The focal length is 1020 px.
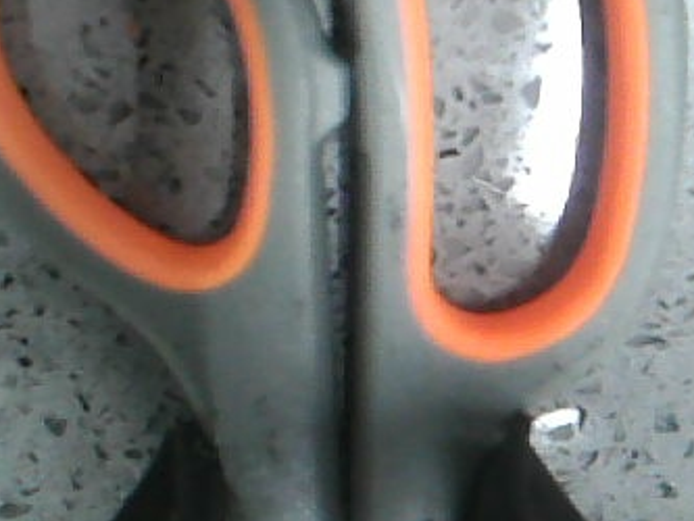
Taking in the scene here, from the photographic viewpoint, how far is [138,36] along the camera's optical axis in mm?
112

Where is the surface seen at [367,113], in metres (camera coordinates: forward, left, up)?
(0.108, -0.002, 0.016)

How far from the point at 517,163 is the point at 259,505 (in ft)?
0.161

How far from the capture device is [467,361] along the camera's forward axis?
114 millimetres

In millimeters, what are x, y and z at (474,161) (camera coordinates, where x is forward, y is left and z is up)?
(117, -15, 11)

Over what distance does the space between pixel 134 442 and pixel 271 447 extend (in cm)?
2.0

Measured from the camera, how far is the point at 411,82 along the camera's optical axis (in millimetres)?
107

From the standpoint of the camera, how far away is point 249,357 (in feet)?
0.372

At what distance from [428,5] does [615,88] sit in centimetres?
2.2

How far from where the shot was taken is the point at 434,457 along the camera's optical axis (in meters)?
0.118

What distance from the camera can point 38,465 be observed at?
0.127 meters

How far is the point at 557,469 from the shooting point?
129 millimetres

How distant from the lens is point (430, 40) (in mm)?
113

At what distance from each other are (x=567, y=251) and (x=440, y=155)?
19 millimetres

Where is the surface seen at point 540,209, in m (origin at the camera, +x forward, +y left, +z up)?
(0.119, -0.022, 0.006)

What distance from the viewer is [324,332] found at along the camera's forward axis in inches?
4.53

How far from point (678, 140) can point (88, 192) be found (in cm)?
6.4

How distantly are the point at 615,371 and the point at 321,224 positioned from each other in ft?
0.136
